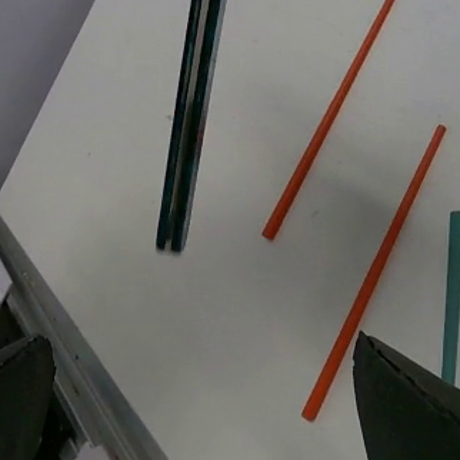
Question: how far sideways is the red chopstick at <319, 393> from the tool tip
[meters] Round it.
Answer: right: 0.06

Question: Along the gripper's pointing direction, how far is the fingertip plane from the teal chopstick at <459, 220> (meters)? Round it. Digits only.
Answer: 0.14

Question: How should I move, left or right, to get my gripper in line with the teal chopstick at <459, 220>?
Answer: right

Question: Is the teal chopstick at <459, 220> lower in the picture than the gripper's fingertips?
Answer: no

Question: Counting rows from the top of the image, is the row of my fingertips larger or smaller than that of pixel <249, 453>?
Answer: smaller

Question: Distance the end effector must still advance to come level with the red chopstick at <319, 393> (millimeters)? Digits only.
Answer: 80

